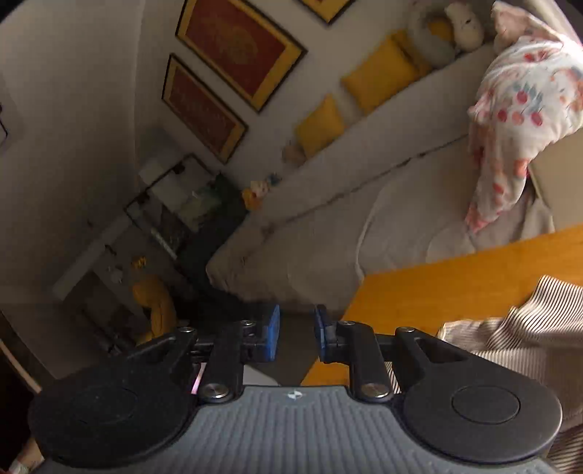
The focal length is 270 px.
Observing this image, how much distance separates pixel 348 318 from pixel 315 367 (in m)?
0.107

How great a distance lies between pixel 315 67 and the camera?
4.221 feet

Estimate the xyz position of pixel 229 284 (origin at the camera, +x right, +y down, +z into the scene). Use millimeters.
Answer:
(-511, 308, 2086)

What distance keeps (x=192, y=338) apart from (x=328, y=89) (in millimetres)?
1582

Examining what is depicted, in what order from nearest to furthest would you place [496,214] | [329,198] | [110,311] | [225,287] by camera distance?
[496,214] → [329,198] → [225,287] → [110,311]

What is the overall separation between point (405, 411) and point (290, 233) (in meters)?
1.671

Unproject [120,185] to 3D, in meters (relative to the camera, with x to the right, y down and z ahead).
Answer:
(-2.448, -0.840, 3.187)

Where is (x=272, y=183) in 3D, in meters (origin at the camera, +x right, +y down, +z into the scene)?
(-0.183, -0.516, 2.223)

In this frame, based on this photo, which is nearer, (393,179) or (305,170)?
(393,179)

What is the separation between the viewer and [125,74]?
5.329 feet

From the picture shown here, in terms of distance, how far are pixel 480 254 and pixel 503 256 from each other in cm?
4.3

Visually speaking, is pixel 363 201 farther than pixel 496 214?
Yes

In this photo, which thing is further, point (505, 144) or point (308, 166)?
point (308, 166)

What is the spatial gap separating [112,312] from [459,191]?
480.2 centimetres

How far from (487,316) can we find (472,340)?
0.116ft

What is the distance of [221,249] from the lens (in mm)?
2279

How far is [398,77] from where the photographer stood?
98.5cm

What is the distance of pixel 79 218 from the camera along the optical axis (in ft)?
9.377

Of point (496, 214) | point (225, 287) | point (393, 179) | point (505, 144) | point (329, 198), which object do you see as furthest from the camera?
point (225, 287)

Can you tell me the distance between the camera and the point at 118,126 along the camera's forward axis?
7.127 feet

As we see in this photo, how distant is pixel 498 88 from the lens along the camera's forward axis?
0.976ft

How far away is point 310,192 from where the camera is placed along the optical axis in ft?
5.658

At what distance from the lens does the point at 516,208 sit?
15.84 inches
